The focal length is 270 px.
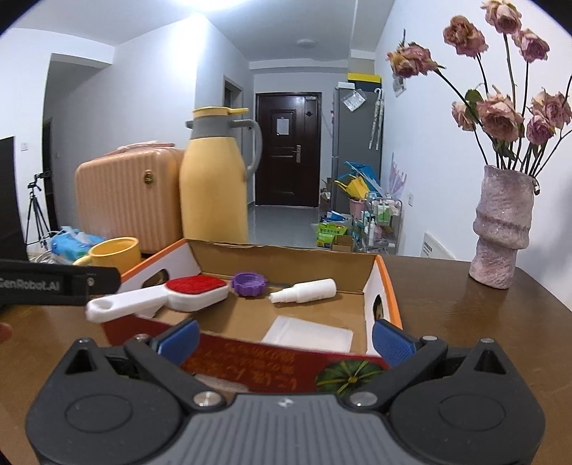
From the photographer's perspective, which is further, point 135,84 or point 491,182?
point 135,84

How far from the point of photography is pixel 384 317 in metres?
0.268

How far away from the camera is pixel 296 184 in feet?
14.709

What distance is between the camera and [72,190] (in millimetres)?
2871

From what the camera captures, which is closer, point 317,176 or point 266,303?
point 266,303

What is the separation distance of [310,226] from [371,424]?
11.841 feet

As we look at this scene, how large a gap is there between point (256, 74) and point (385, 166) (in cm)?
312.2

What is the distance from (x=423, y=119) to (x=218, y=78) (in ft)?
8.621

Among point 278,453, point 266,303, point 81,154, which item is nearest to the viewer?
point 278,453

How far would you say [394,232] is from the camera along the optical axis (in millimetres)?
1934

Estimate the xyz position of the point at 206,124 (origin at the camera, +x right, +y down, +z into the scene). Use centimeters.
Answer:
(-15.4, -25.4, 44.4)

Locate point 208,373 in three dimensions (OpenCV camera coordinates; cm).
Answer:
(-7.7, 11.1, 23.4)

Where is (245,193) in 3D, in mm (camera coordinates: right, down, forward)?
(-84, -130, 521)

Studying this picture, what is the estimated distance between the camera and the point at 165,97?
2.294 metres

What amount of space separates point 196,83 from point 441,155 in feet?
8.032

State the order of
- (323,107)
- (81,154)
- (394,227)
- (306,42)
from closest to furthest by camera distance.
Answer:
(394,227), (81,154), (306,42), (323,107)

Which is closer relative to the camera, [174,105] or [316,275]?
[316,275]

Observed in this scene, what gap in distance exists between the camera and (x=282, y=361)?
204mm

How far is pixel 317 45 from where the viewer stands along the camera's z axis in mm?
2944

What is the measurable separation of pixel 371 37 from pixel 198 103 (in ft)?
7.194

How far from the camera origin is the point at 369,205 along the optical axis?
6.598 feet

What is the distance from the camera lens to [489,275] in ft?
1.387

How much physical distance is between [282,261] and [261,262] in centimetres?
3.6
